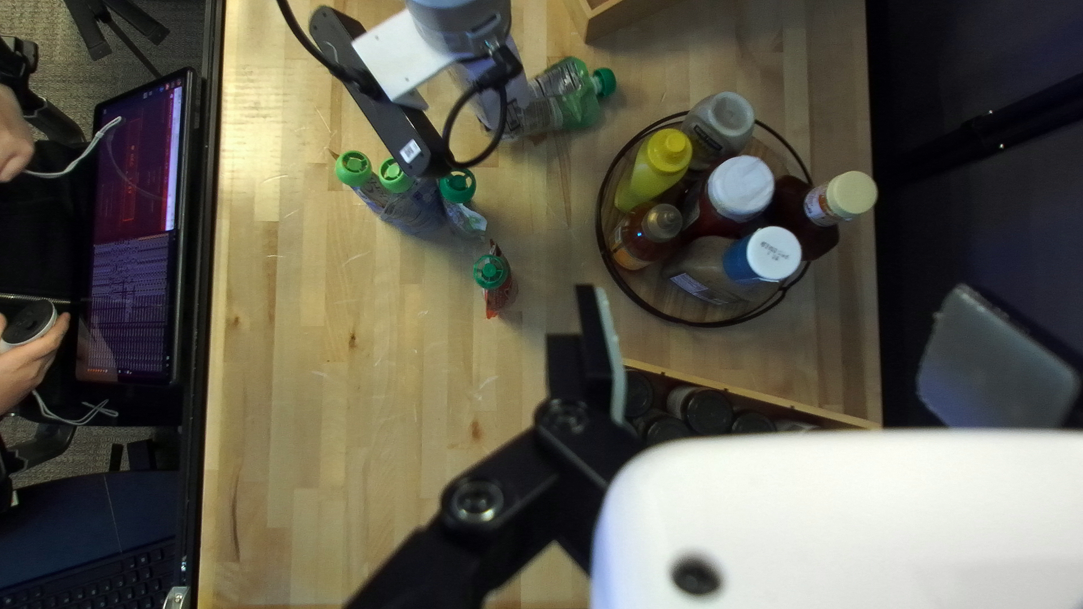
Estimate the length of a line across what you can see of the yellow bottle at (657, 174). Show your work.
Actual size ≈ 4.1 cm
Edge pixels: (635, 161), (673, 184)
Apparent size = √((673 − 635)² + (184 − 161)²) = 44 px
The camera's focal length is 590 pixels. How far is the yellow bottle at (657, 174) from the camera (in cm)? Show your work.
Depth = focal length × actual size ÷ apparent size = 590 × 4.1 ÷ 44 = 55.0 cm
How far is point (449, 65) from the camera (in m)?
0.467
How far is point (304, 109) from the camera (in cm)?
69.6
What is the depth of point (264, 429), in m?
0.667
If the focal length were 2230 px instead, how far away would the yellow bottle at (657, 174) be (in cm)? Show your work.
Depth = focal length × actual size ÷ apparent size = 2230 × 4.1 ÷ 44 = 207.8 cm
